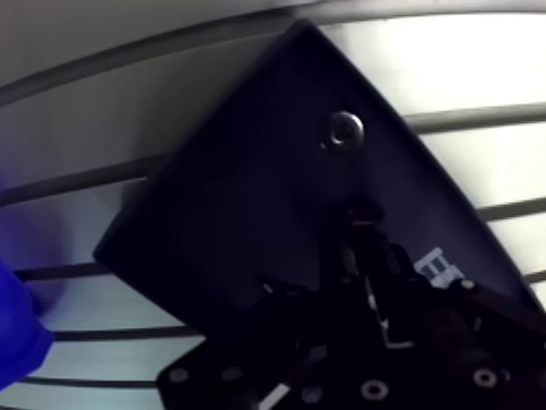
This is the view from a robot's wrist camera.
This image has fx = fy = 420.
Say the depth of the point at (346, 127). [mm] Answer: ~158mm
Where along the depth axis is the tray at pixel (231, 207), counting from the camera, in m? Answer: ~0.176m
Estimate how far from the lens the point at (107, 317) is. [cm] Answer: ~22.4cm
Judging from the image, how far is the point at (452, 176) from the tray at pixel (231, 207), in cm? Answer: ~9.9cm
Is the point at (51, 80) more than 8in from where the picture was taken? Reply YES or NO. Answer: NO
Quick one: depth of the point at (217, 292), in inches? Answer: ~7.7in
